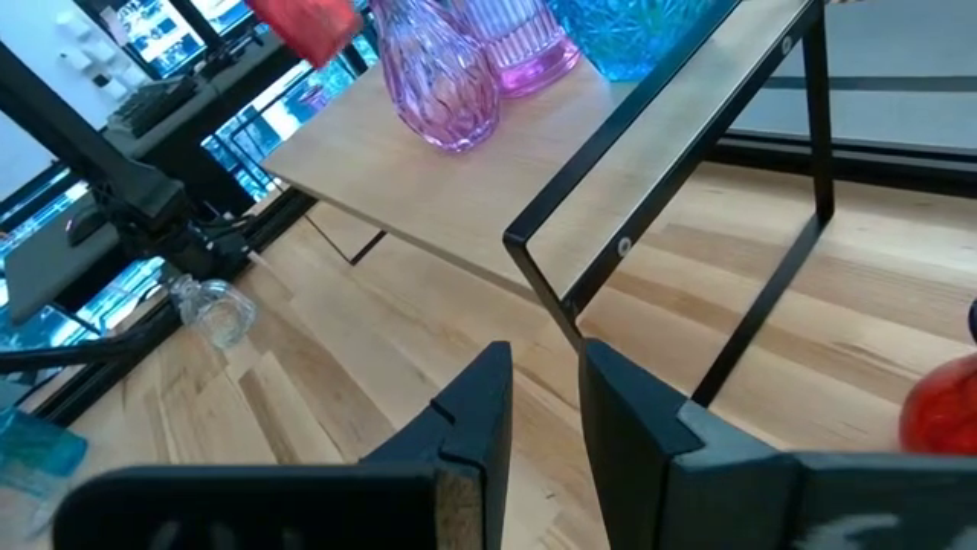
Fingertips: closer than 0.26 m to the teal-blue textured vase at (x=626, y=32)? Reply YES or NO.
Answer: YES.
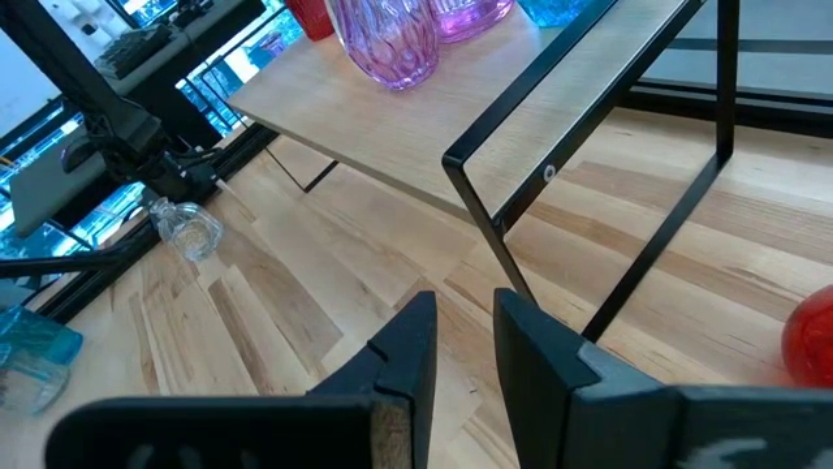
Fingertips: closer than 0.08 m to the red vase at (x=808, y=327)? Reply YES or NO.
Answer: NO.
